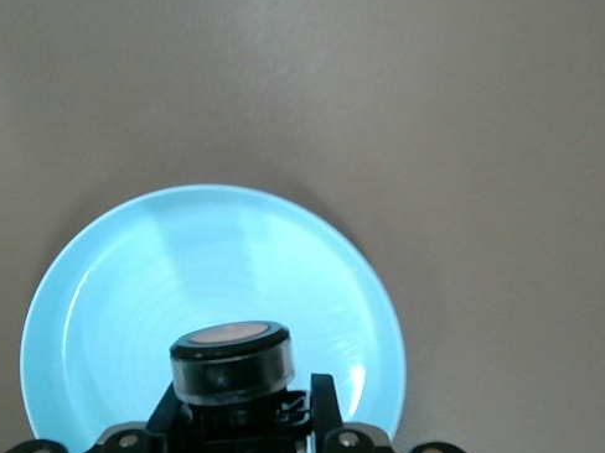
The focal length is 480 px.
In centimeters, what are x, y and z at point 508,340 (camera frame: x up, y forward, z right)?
(-5.9, 25.1, 10.7)

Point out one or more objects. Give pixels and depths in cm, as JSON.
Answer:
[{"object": "switch", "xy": [233, 362], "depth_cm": 12.4}, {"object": "blue plate", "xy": [129, 293], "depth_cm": 23.8}]

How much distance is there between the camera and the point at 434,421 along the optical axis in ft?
0.836

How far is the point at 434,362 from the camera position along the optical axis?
0.825 feet

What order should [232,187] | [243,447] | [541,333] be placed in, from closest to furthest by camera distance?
[243,447]
[232,187]
[541,333]

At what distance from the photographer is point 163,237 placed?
234mm

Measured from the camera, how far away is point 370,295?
234 millimetres

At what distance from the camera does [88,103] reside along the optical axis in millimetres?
231

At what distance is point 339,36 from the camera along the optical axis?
23.3cm

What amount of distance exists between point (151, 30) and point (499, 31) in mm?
167

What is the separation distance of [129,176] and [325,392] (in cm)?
15.0

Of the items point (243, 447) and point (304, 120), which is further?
point (304, 120)

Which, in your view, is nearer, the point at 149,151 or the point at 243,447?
the point at 243,447

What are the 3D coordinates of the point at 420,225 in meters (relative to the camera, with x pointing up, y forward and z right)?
(0.000, 0.244, 0.059)

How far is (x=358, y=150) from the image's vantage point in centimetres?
23.9

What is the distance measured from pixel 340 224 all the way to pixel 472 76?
3.79 inches

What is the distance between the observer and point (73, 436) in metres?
0.240

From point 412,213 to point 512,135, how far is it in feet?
0.203
